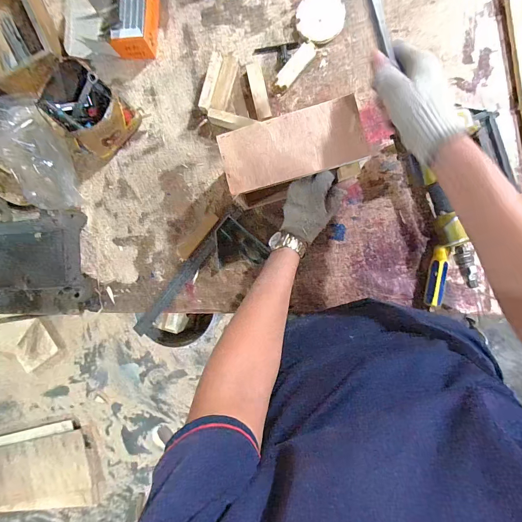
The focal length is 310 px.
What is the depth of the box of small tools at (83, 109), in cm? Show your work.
Edge pixels: (49, 77), (125, 144)
Physical size ≈ 17.7 cm
Apparent size = √((125 − 49)² + (144 − 77)²) = 101 px
Distance from the camera = focal length × physical size ÷ apparent size = 310 × 17.7 ÷ 101 = 54.3 cm
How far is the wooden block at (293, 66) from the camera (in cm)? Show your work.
Edge pixels: (313, 43), (277, 87)
Physical size ≈ 9.8 cm
Apparent size = √((313 − 277)² + (87 − 43)²) = 57 px
Distance from the camera = focal length × physical size ÷ apparent size = 310 × 9.8 ÷ 57 = 53.3 cm
